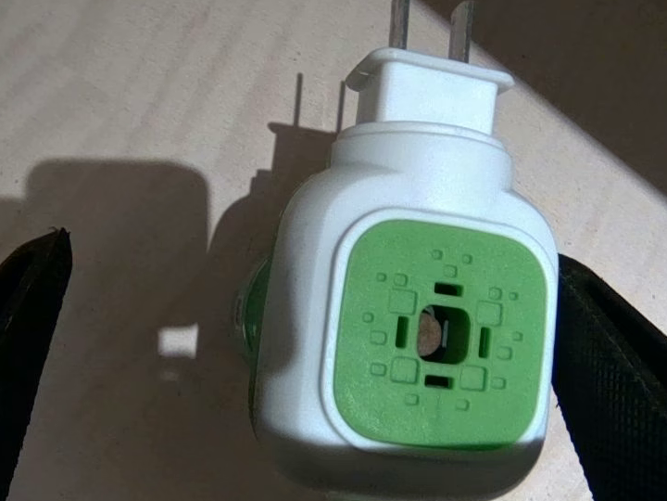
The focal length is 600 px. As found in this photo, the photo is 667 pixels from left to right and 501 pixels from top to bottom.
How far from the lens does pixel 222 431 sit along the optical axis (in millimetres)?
175

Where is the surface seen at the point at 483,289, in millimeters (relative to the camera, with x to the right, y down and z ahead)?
(24, 7, 105)

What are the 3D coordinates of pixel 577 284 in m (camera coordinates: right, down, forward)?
(0.044, 0.006, 0.117)

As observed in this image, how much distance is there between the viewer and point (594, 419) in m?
0.107

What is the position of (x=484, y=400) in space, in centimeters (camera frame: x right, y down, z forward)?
(2.4, 2.5, 10.3)

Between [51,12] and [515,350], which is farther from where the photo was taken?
[51,12]

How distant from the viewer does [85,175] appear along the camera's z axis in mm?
167

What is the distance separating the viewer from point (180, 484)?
0.171 m

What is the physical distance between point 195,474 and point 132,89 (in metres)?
0.115

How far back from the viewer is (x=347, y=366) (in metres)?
0.098

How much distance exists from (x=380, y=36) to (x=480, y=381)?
0.428 feet

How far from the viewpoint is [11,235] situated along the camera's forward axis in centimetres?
15.9

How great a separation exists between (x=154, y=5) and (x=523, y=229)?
0.129 m

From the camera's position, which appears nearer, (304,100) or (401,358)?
(401,358)

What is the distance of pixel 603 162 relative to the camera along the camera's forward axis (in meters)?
0.222

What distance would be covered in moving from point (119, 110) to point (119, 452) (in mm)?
99

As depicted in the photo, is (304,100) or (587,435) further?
(304,100)

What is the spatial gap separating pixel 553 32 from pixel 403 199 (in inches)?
5.78

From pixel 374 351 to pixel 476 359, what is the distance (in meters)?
0.017

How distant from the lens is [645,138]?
22.8cm

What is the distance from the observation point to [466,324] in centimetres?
10.4
